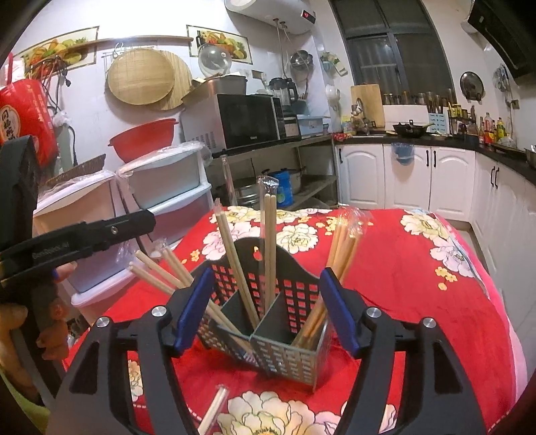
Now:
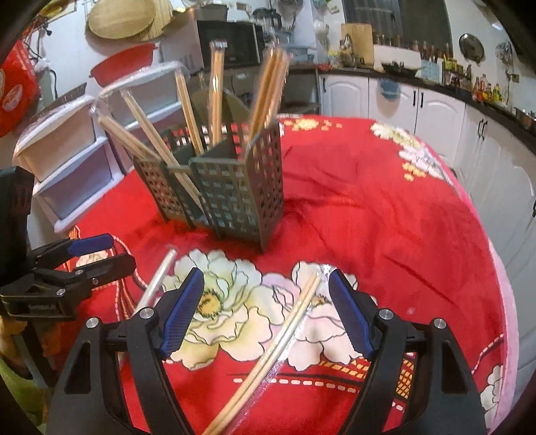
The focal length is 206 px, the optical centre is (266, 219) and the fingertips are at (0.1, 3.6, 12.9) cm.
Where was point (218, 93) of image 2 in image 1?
[272, 250]
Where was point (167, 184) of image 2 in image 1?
[216, 334]
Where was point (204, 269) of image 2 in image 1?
[258, 409]
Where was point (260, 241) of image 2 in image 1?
[313, 386]
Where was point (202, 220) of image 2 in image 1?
[251, 361]
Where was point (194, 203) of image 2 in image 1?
[245, 352]
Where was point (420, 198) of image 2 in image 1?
[454, 312]
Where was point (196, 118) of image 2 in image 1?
[242, 264]
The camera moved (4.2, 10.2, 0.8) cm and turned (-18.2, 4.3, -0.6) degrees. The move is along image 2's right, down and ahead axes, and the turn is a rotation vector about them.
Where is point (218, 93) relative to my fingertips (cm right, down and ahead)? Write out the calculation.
In image 1: (272, 250)
Lens distortion: too large to triangulate
Estimated depth ≈ 18.7 cm
Right of the camera ≈ -5.1 cm
Down from the camera ≈ -13.6 cm
Offset = (right, down, depth) - fingertips = (-5.1, -13.6, 18.7) - (0.1, 3.6, 12.9) = (-5.2, -17.2, 5.8) cm
If I closed now, would that point be between the fingertips? no
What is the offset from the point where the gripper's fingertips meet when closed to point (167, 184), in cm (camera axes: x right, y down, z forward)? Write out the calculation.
In image 1: (216, 334)
Lens distortion: too large to triangulate
Estimated depth ≈ 22.3 cm
Right of the camera ≈ -11.7 cm
Down from the camera ≈ -4.2 cm
Offset = (right, down, depth) - fingertips = (-11.7, -4.2, 22.3) - (0.1, 3.6, 12.9) = (-11.8, -7.8, 9.4) cm
If I closed now, would that point be between the fingertips? no
